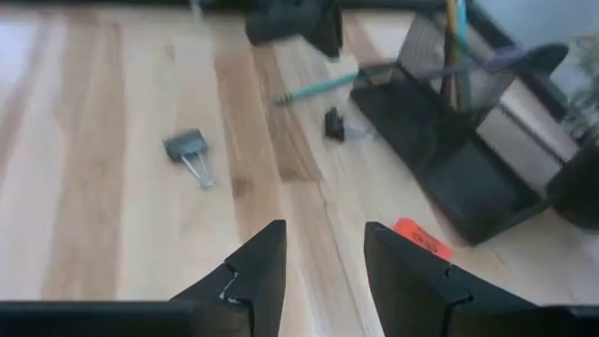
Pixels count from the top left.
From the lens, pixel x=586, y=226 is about 13 inches away.
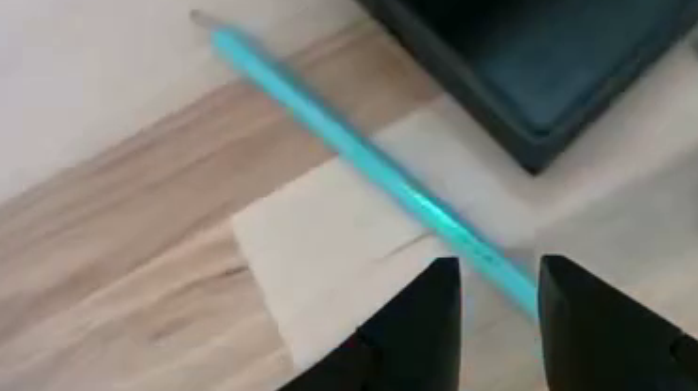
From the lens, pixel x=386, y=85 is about 6 inches away.
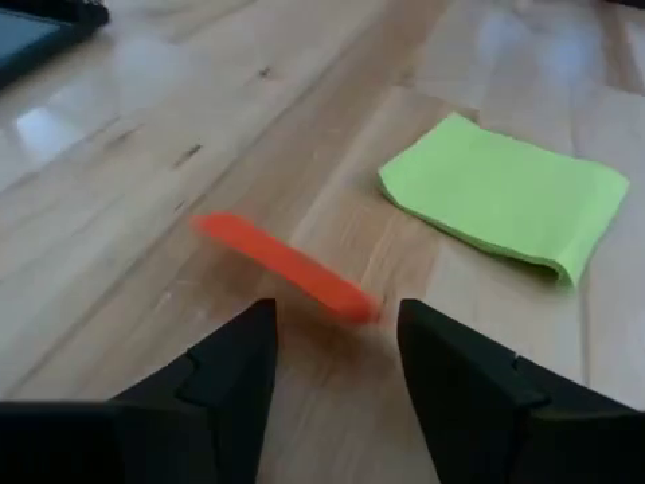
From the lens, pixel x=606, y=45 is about 9 inches away.
